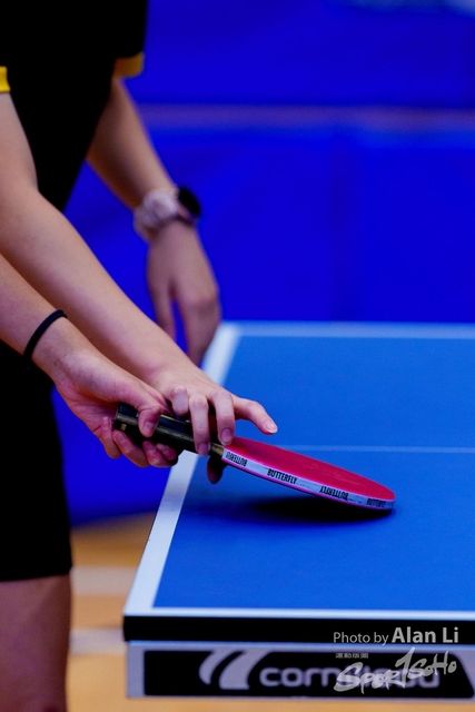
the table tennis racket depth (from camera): 90.7 cm.
